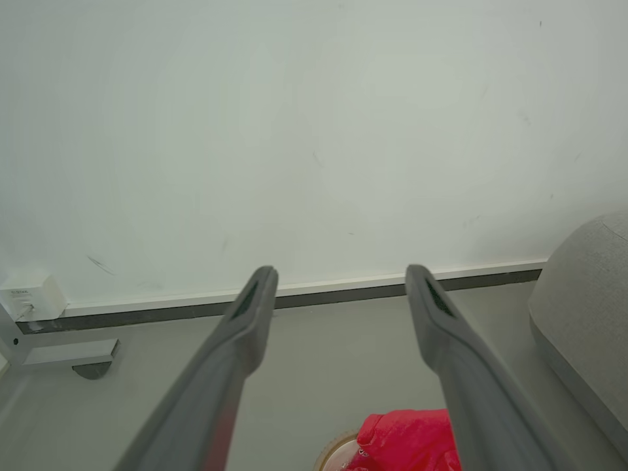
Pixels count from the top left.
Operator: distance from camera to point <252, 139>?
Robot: It's about 61.2 cm away.
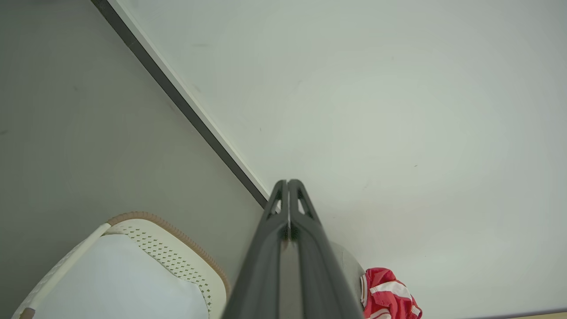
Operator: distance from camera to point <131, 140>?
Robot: It's about 53.1 cm away.
